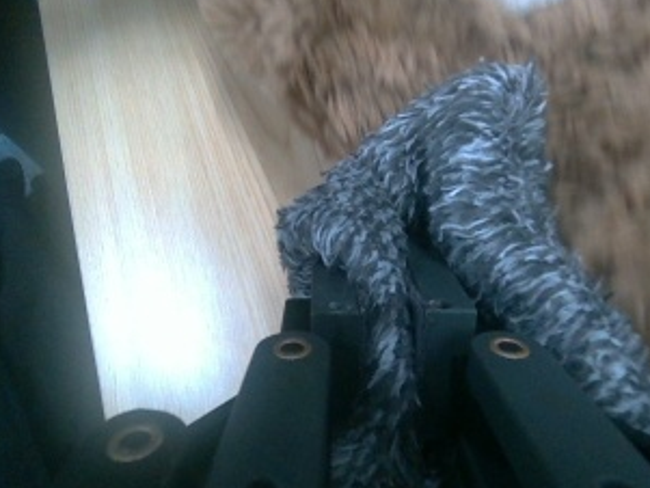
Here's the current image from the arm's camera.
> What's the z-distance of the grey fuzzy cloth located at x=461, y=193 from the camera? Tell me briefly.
The range from the camera to the grey fuzzy cloth located at x=461, y=193 is 10 cm.
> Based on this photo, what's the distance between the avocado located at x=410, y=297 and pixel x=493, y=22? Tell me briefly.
This photo doesn't show any avocado.
